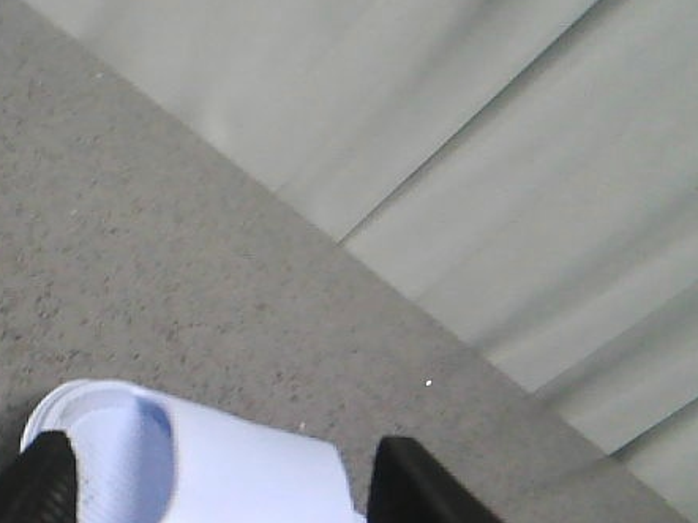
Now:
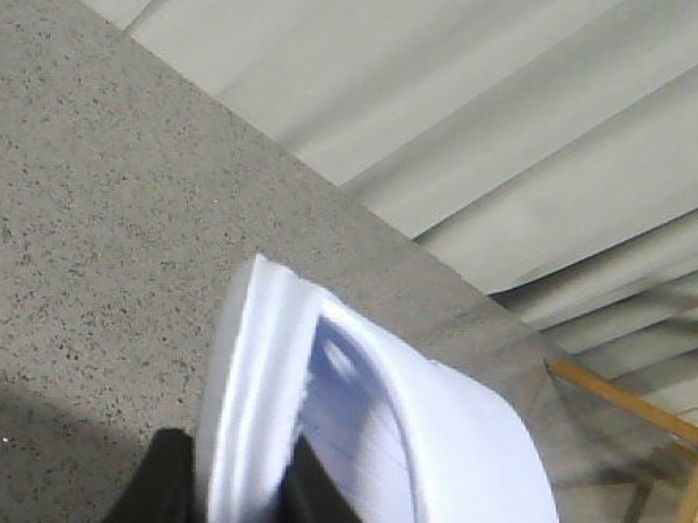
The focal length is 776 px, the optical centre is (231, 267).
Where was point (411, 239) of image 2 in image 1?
[609, 454]
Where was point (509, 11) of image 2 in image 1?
[684, 223]
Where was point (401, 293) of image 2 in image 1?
[610, 503]
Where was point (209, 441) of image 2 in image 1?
moved
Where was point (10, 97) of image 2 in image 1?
[267, 283]
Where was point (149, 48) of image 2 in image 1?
[358, 261]
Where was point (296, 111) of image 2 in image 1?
[484, 320]
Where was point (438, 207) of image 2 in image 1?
[633, 419]
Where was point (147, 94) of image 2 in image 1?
[361, 294]
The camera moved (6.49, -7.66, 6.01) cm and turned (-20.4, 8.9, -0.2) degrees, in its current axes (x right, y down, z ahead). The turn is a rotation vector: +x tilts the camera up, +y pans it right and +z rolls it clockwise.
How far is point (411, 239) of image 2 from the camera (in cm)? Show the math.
Match in image 1: (609, 454)
Lens distortion: small
Without the rotation = (609, 454) rotated by (20.4, -8.9, 0.2) degrees = (462, 172)
Shift in y = 172 - 239 = -67 px
Pixels from centre = 172 - 267 = -95 px
Depth = (focal length * move down - pixels from centre * move ahead) / shift = (776 * (-7.66) - (-95) * 6.01) / (-67) = (-5944.16 - (-570.95)) / (-67) = -5373.21 / (-67) = 80.2 cm
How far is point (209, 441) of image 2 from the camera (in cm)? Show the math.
Match in image 1: it moved, so can't triangulate
Depth: about 10.7 cm
